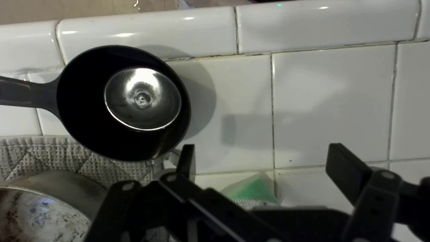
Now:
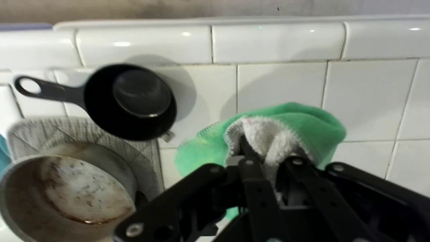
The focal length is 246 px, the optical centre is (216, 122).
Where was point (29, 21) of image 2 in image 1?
hidden
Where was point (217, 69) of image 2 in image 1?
[244, 61]
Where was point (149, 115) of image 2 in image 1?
[150, 127]
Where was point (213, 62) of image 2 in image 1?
[238, 52]
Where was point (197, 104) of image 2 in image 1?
[217, 112]
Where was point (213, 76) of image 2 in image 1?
[239, 71]
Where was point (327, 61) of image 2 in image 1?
[396, 43]
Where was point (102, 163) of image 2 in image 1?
[81, 197]
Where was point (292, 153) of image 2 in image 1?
moved
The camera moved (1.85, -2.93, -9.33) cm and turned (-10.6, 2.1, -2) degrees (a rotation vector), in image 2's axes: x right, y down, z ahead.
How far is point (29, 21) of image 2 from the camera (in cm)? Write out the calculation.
Same point in image 1: hidden, so can't triangulate
Depth ≈ 114.1 cm
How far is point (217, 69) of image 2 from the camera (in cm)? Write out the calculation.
Same point in image 1: (244, 61)
Lens distortion: small
Corrected for the turn = (244, 61) rotated by (10.6, -2.1, 2) degrees = (239, 11)
Disparity in y = 11 - 69 = -58 px
Pixels from centre = 11 - 122 = -111 px
Depth = (focal length * move down - pixels from centre * move ahead) / disparity = (246 * (-2.93) - (-111) * (-9.33)) / (-58) = (-720.78 - 1035.63) / (-58) = -1756.41 / (-58) = 30.3 cm
